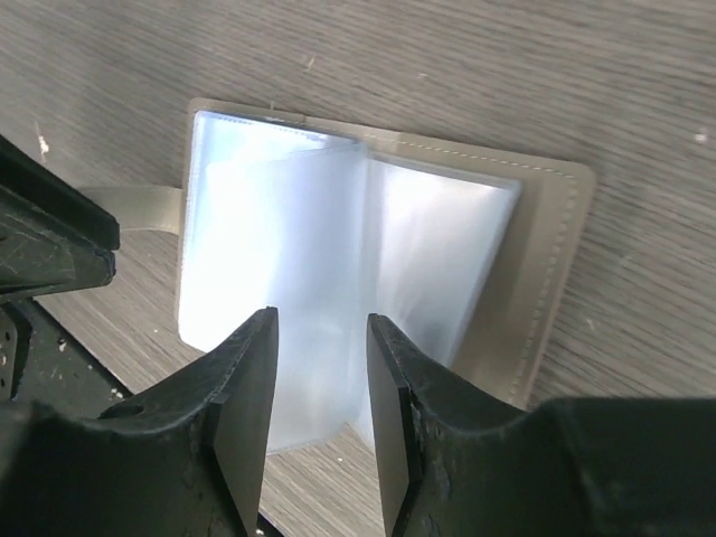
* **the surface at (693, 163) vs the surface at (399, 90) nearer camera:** The surface at (693, 163)
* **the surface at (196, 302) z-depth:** 21 cm
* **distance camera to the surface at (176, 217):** 22 cm
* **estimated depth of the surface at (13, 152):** 16 cm
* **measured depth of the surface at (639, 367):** 14 cm
